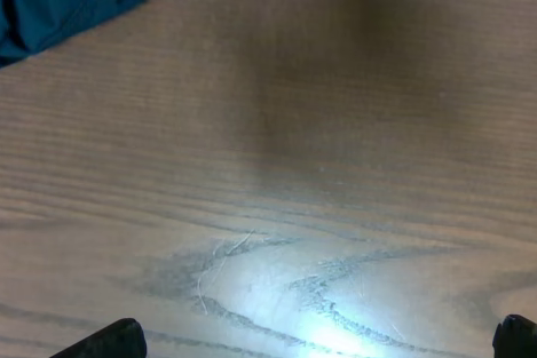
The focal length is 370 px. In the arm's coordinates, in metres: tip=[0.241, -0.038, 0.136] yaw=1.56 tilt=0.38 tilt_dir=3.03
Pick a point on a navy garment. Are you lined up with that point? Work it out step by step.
Navy garment: at (4, 29)
Where the gripper would land: (309, 241)
Offset right in the picture ≈ -0.168 m
Offset up in the picture ≈ 0.120 m
Picture right, in the arm's axes = (cos(yaw), sin(yaw)) = (cos(1.56), sin(1.56)) = (0.011, 1.000)
Picture up, in the arm's axes = (-sin(yaw), cos(yaw)) = (-1.000, 0.011)
Move = offset right · picture right + offset up · picture up = -0.168 · (0.011, 1.000) + 0.120 · (-1.000, 0.011) = (-0.122, -0.167) m
Goal = tip + move = (0.241, -0.038) + (-0.122, -0.167) = (0.119, -0.205) m
Distance to move = √((-0.122)² + (-0.167)²) = 0.207 m
Lined up (within 0.02 m)? 0.207 ≥ 0.02, so no
